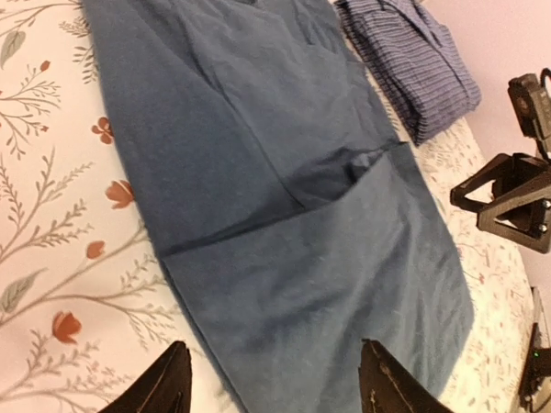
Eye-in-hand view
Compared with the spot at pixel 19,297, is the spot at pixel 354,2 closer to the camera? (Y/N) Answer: N.
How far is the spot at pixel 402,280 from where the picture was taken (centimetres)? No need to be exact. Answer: 24 cm.
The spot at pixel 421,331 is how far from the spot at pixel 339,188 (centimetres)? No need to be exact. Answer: 15 cm.
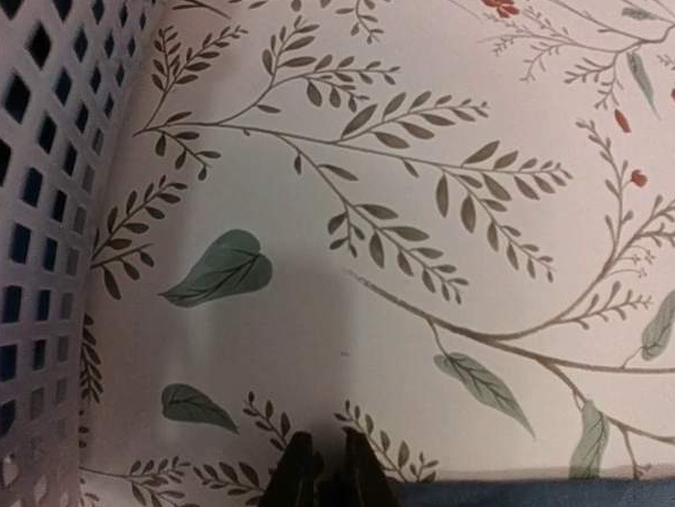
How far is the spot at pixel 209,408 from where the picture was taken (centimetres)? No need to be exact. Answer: 10 cm.
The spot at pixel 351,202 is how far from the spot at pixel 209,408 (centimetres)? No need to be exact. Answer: 7 cm.
